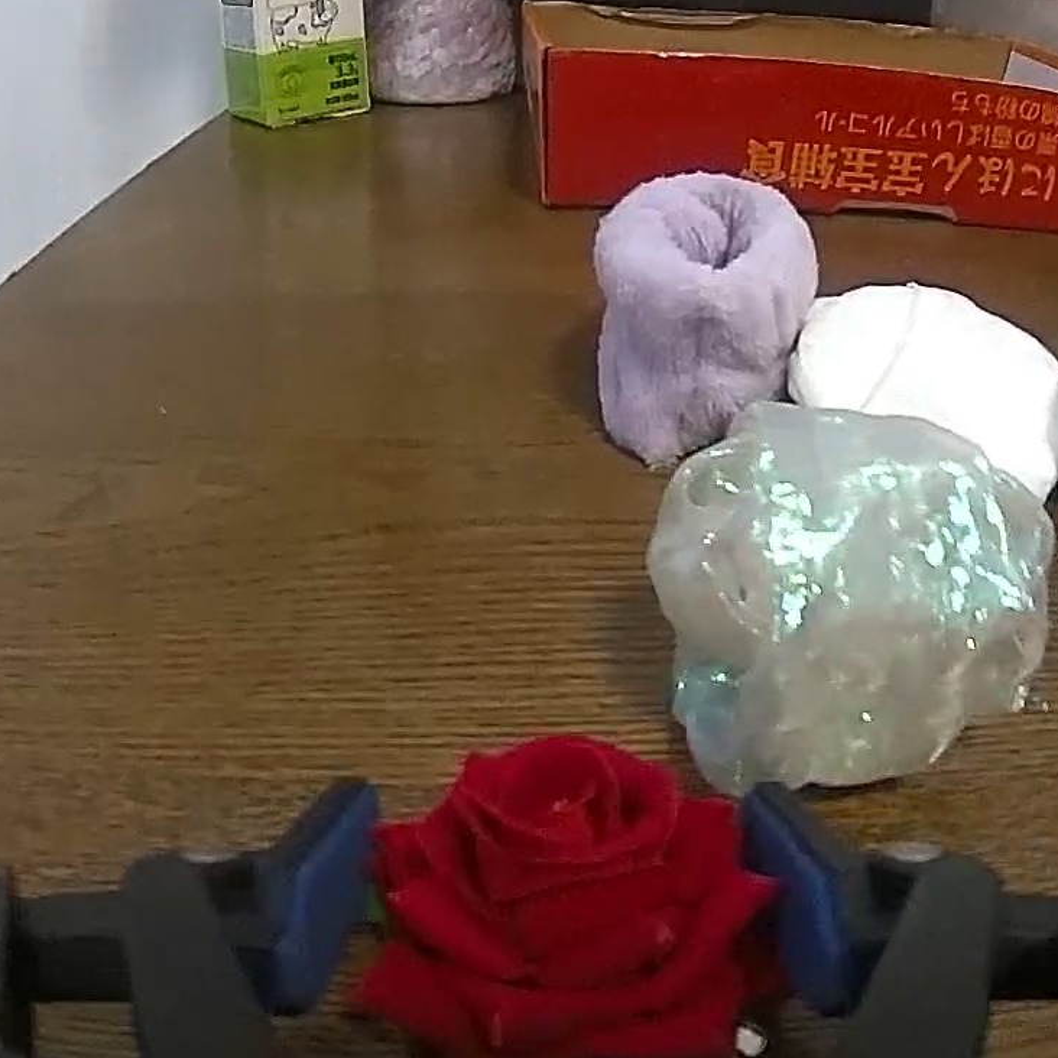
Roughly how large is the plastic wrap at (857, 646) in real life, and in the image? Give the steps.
Actual size ~ 5.9 cm
Endpoints: (840, 412), (868, 781)
Apparent size = sqrt((868 - 840)**2 + (781 - 412)**2) = 370 px
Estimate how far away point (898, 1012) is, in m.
0.072
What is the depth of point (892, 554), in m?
0.151
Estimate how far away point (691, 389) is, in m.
0.257
